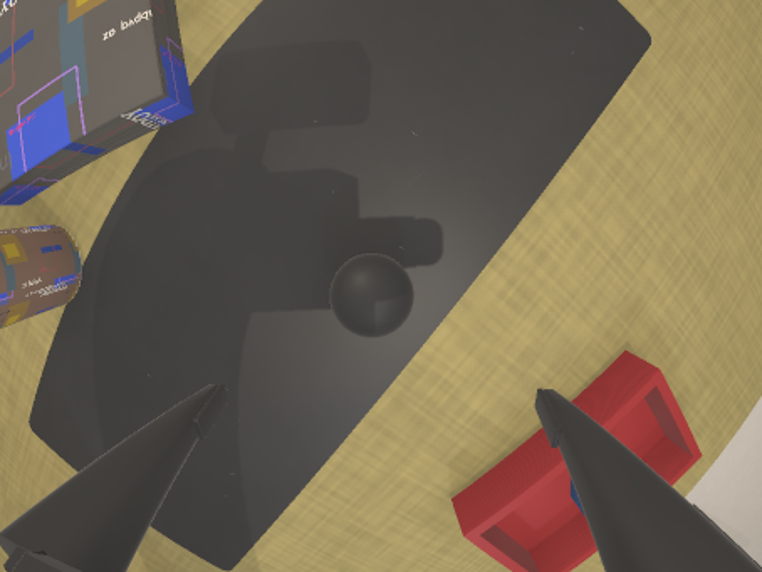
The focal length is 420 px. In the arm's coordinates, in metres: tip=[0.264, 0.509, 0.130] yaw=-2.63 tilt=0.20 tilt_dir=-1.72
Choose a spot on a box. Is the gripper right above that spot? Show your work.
Box: at (67, 84)
Where the gripper would land: (370, 322)
Offset right in the image ≈ -0.163 m
Offset up in the image ≈ 0.132 m
Image right, in the arm's axes = (cos(yaw), sin(yaw)) = (cos(-2.63), sin(-2.63)) = (-0.872, -0.490)
Image up, in the arm's axes = (-sin(yaw), cos(yaw)) = (0.490, -0.872)
Move = offset right × image right + offset up × image up = -0.163 × (-0.872, -0.490) + 0.132 × (0.490, -0.872) = (0.207, -0.035) m
Goal = tip + move = (0.264, 0.509) + (0.207, -0.035) = (0.471, 0.474) m
Distance to move = √(0.207² + (-0.035)²) = 0.210 m
Lined up (within 0.02 m)? 0.210 ≥ 0.02, so no
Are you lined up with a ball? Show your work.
Ball: at (371, 296)
Where the gripper would land: (370, 322)
Offset right in the image ≈ 0.001 m
Offset up in the image ≈ 0.013 m
Image right, in the arm's axes = (cos(yaw), sin(yaw)) = (cos(-2.63), sin(-2.63)) = (-0.872, -0.490)
Image up, in the arm's axes = (-sin(yaw), cos(yaw)) = (0.490, -0.872)
Move = offset right × image right + offset up × image up = 0.001 × (-0.872, -0.490) + 0.013 × (0.490, -0.872) = (0.005, -0.012) m
Goal = tip + move = (0.264, 0.509) + (0.005, -0.012) = (0.269, 0.497) m
Distance to move = √(0.005² + (-0.012)²) = 0.013 m
Lined up (within 0.02 m)? 0.013 < 0.02, so yes
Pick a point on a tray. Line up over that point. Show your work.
Tray: at (553, 514)
Where the gripper would land: (370, 322)
Offset right in the image ≈ 0.133 m
Offset up in the image ≈ -0.168 m
Image right, in the arm's axes = (cos(yaw), sin(yaw)) = (cos(-2.63), sin(-2.63)) = (-0.872, -0.490)
Image up, in the arm's axes = (-sin(yaw), cos(yaw)) = (0.490, -0.872)
Move = offset right × image right + offset up × image up = 0.133 × (-0.872, -0.490) + (-0.168) × (0.490, -0.872) = (-0.198, 0.081) m
Goal = tip + move = (0.264, 0.509) + (-0.198, 0.081) = (0.066, 0.590) m
Distance to move = √((-0.198)² + 0.081²) = 0.214 m
Lined up to begin with (within 0.02 m)? 0.214 ≥ 0.02, so no
